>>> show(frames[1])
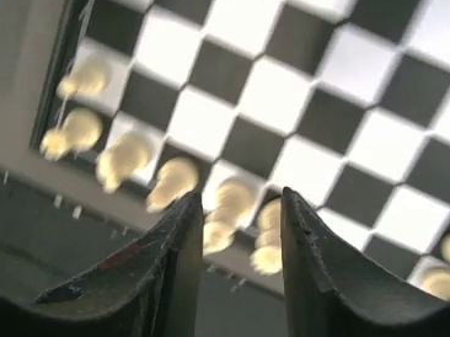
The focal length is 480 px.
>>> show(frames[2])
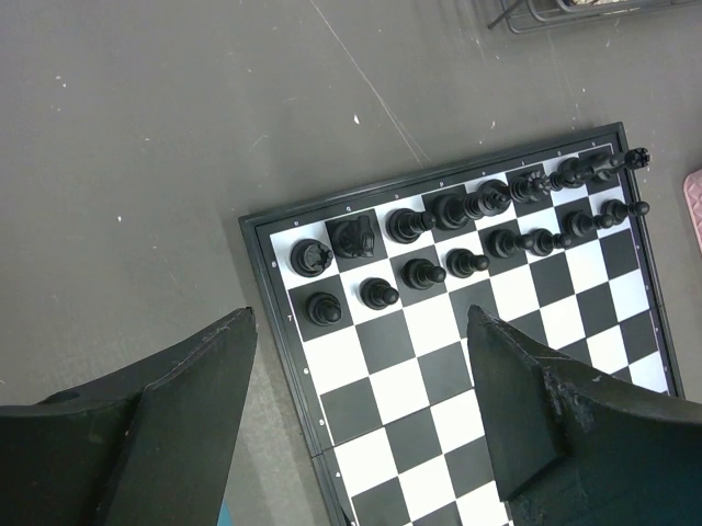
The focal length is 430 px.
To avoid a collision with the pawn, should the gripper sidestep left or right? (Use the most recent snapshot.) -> left
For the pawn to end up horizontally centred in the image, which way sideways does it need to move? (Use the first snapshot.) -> right
